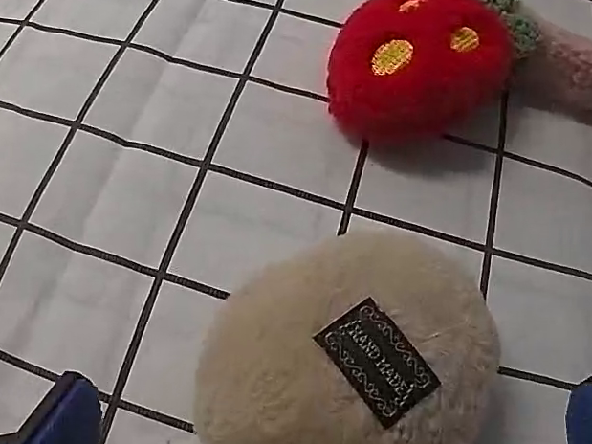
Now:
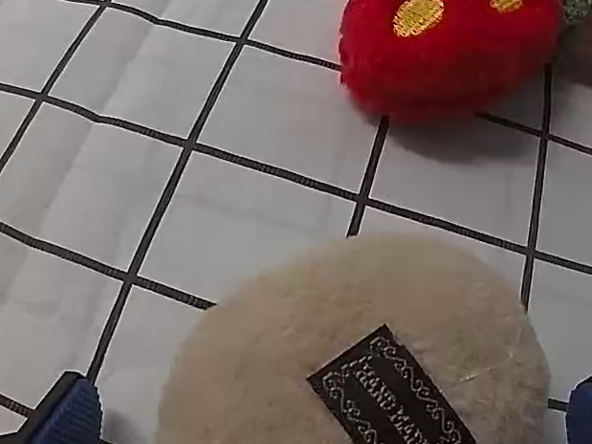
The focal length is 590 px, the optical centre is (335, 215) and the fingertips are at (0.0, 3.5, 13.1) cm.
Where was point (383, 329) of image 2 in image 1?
[369, 300]
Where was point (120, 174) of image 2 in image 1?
[147, 190]
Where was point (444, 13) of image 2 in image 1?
[413, 55]
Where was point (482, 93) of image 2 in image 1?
[446, 119]
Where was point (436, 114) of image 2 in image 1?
[408, 138]
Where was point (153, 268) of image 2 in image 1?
[179, 266]
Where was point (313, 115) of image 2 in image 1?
[306, 140]
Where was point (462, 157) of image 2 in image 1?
[430, 172]
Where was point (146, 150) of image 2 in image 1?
[168, 170]
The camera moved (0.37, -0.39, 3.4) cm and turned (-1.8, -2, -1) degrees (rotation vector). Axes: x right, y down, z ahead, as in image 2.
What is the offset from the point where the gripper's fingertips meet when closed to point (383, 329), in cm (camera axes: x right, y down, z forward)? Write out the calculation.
Same point in image 1: (369, 300)
Lens distortion: small
Corrected for the turn = (369, 300) rotated by (1.8, 2, 1) degrees = (388, 282)
Shift in y = 282 - 329 = -47 px
Pixels from centre = 282 - 215 = 67 px
Depth = (focal length * move down - pixels from centre * move ahead) / shift = (590 * (-0.39) - 67 * 3.4) / (-47) = (-230.1 - 227.8) / (-47) = -457.9 / (-47) = 9.7 cm
Right of the camera = (x - centre x) * depth / focal length = (383 - 335) * 9.7 / 590 = 0.8 cm
Down from the camera = (y - centre y) * depth / focal length = (329 - 215) * 9.7 / 590 = 1.9 cm
Offset = (right, down, depth) - fingertips = (0.8, 1.9, 9.7) - (0.0, 3.5, 13.1) = (0.8, -1.6, -3.4) cm
Between the fingers? no
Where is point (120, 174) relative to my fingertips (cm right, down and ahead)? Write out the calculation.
Same point in image 1: (147, 190)
Lens distortion: small
Corrected for the turn = (147, 190) rotated by (1.8, 2, 1) degrees = (170, 169)
Shift in x = 170 - 120 = 50 px
Pixels from centre = 170 - 335 = -165 px
Depth = (focal length * move right - pixels from centre * move ahead) / shift = (590 * 0.37 - (-165) * 3.4) / 50 = (218.3 - (-561)) / 50 = 779.3 / 50 = 15.6 cm
Right of the camera ≈ -6.0 cm
Down from the camera ≈ -1.1 cm
Offset = (right, down, depth) - fingertips = (-6.0, -1.1, 15.6) - (0.0, 3.5, 13.1) = (-6.0, -4.6, 2.5) cm
Between the fingers? no
